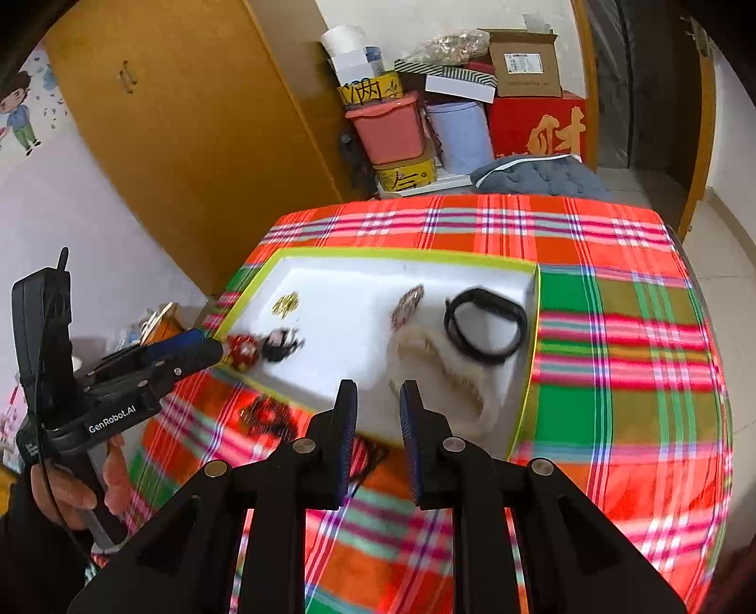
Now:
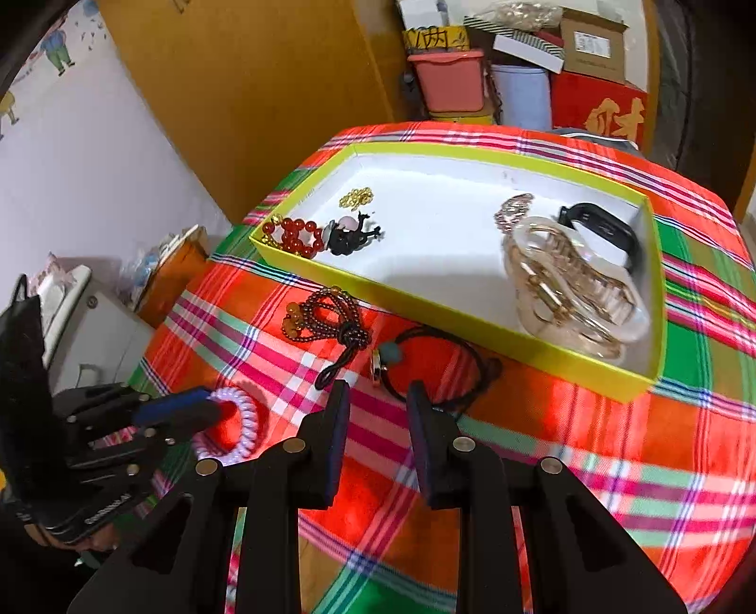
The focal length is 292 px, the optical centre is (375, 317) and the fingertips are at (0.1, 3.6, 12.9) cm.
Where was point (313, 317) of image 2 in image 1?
[257, 417]
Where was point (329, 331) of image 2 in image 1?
[268, 429]
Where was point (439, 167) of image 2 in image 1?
[350, 265]
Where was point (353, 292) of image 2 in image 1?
[282, 398]
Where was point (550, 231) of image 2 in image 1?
[420, 338]
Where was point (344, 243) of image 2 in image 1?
[273, 355]
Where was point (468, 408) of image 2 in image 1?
[363, 482]
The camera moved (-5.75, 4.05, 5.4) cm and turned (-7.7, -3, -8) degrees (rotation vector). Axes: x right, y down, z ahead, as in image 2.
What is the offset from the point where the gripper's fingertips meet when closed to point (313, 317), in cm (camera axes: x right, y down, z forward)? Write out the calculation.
Same point in image 1: (257, 417)
Lens distortion: too large to triangulate
Depth ≈ 18.2 cm
Right of the camera = (x − centre x) × depth / focal length = (313 − 375) × 18.2 / 292 = -3.9 cm
Down from the camera = (y − centre y) × depth / focal length = (317 − 317) × 18.2 / 292 = 0.0 cm
From the fingertips = (right, down, depth) − fingertips = (-3.9, 0.0, 18.2) − (0.1, 3.6, 12.9) = (-4.0, -3.6, 5.3) cm
Between the fingers? no
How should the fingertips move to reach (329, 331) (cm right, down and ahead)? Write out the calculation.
Same point in image 1: (268, 429)
Lens distortion: too large to triangulate
Depth ≈ 17.3 cm
Right of the camera = (x − centre x) × depth / focal length = (329 − 375) × 17.3 / 292 = -2.7 cm
Down from the camera = (y − centre y) × depth / focal length = (331 − 317) × 17.3 / 292 = 0.8 cm
From the fingertips = (right, down, depth) − fingertips = (-2.7, 0.8, 17.3) − (0.1, 3.6, 12.9) = (-2.8, -2.8, 4.4) cm
Between the fingers? no
